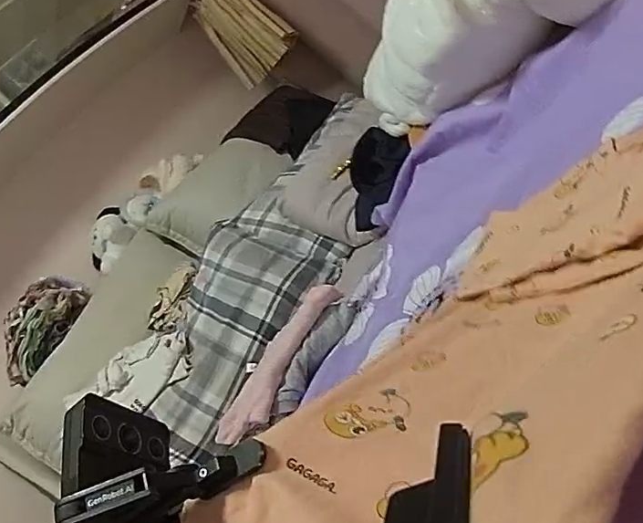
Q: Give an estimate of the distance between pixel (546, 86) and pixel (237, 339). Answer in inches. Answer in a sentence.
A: A string stretched from pixel (546, 86) to pixel (237, 339) would measure 30.0 inches.
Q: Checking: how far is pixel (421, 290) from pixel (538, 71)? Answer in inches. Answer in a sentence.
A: The real-world distance between pixel (421, 290) and pixel (538, 71) is approximately 12.9 inches.
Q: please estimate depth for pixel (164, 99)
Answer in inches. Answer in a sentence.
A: Pixel (164, 99) sits 77.5 inches from the camera.
